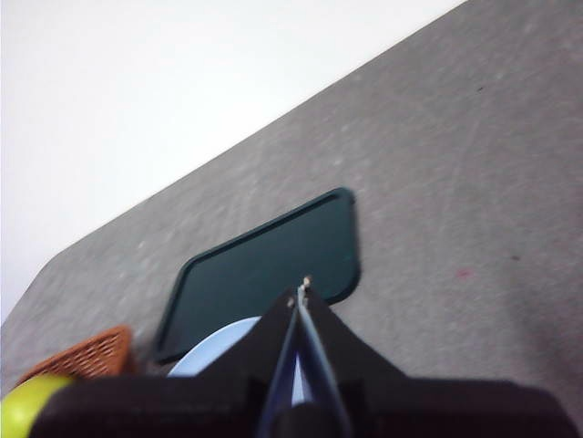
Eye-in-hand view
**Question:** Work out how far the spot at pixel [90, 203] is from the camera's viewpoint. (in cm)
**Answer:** 94.6 centimeters.

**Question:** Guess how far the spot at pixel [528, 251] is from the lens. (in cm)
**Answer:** 29.5 centimeters.

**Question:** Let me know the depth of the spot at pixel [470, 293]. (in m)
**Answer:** 0.299 meters.

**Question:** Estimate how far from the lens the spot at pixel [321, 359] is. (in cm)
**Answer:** 8.8 centimeters.

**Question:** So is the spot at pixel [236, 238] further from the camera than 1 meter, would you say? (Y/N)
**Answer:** N.

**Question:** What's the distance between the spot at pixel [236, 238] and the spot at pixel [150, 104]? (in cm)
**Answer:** 41.4 centimeters.

